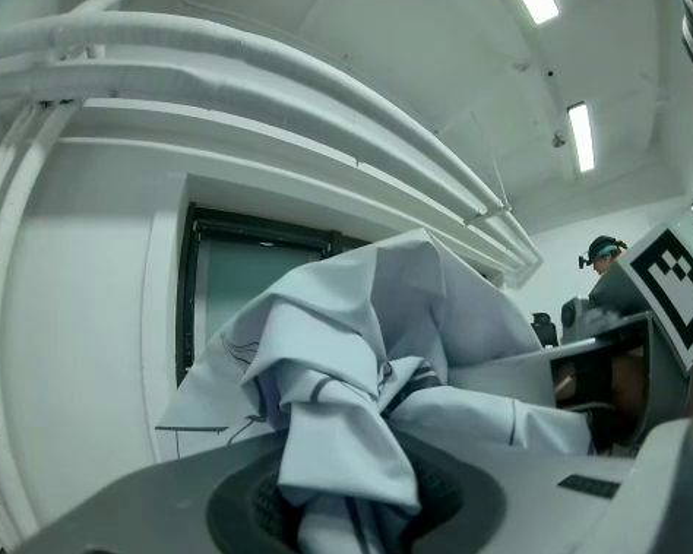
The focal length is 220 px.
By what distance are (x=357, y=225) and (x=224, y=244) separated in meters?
0.822

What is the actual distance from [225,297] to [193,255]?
27.7 cm

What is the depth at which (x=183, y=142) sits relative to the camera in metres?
0.823

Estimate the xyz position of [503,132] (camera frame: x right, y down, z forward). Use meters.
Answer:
(1.831, -1.778, 2.097)

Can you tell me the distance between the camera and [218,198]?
102.0cm

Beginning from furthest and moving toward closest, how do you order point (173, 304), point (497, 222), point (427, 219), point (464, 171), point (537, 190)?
point (537, 190), point (497, 222), point (427, 219), point (464, 171), point (173, 304)

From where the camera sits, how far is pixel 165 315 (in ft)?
2.191

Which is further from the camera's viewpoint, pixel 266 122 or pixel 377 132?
pixel 377 132

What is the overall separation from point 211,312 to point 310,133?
99.2cm

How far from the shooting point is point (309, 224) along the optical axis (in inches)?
54.90

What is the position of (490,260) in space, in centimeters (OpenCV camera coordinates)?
(190.4, -25.3, 264.4)

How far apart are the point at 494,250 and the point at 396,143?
2.186 m

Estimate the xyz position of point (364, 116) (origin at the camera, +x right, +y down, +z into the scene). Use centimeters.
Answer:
(7.5, -69.2, 85.6)

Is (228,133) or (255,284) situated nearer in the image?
(228,133)

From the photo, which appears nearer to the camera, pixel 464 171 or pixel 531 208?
pixel 464 171

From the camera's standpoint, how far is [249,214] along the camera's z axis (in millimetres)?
1215

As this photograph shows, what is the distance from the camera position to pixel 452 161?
3.660ft

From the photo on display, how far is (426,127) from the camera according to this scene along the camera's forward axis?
2024 millimetres

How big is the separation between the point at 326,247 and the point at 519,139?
285.1cm

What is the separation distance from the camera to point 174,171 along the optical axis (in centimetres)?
78.1

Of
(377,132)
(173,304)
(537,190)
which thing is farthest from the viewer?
(537,190)

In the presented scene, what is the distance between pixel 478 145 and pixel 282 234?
2.670m

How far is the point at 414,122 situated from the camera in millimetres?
927
